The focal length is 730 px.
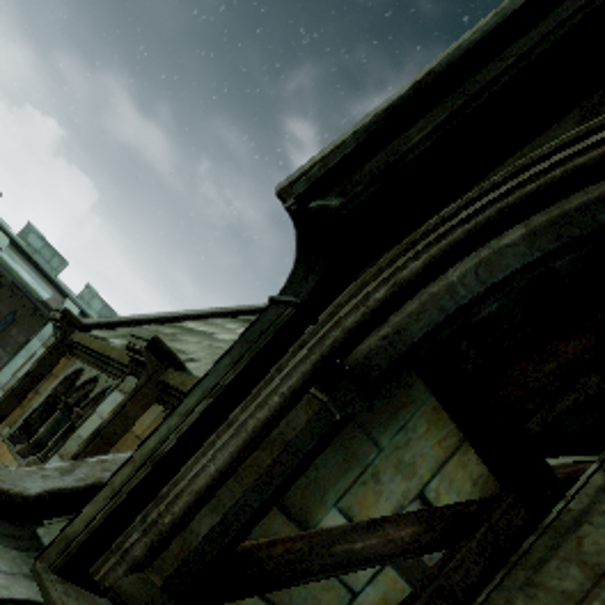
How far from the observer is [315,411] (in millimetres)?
3658

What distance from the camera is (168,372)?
8.84m

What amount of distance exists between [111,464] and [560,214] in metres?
2.89

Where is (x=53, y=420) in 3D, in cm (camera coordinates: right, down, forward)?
(-403, 190, 1131)

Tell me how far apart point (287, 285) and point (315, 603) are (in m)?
1.85

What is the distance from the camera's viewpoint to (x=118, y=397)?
352 inches

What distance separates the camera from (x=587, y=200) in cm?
363

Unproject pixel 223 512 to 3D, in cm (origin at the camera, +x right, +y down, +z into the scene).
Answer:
(-39, 103, 344)

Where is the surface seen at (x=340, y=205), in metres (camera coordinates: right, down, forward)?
(0.15, -0.43, 3.90)

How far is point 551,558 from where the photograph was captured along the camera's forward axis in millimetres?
1794

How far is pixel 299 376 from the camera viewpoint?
369 cm

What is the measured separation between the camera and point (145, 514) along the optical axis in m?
3.46

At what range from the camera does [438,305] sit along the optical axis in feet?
12.5

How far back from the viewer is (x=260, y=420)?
360 cm
